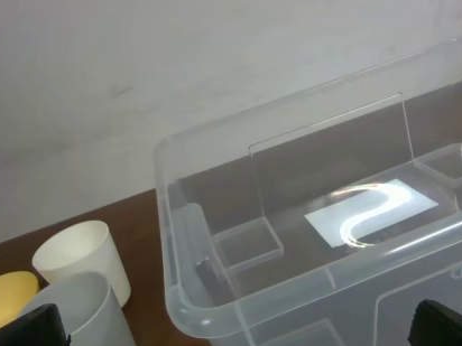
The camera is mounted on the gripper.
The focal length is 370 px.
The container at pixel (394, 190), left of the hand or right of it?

right

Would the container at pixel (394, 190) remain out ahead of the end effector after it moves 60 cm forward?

no

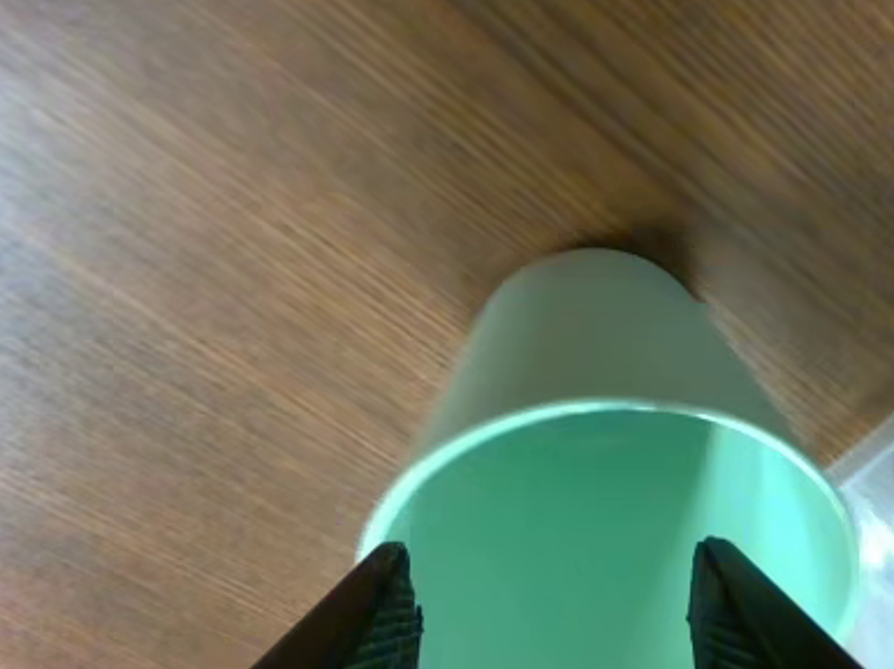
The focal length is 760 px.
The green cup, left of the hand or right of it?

right

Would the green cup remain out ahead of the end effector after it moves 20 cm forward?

no

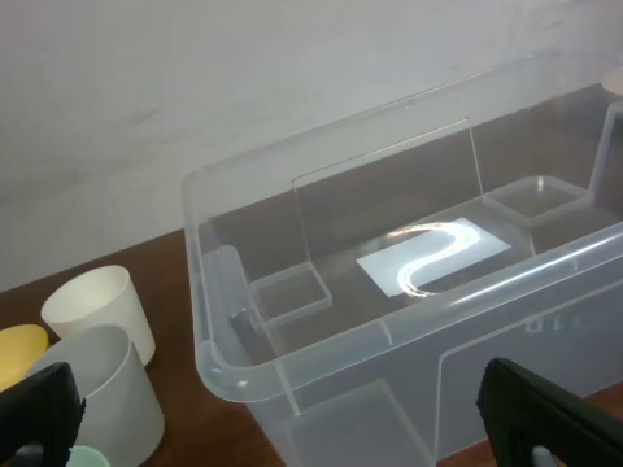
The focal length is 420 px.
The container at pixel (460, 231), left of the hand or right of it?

right

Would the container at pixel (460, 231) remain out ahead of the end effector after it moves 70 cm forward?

no

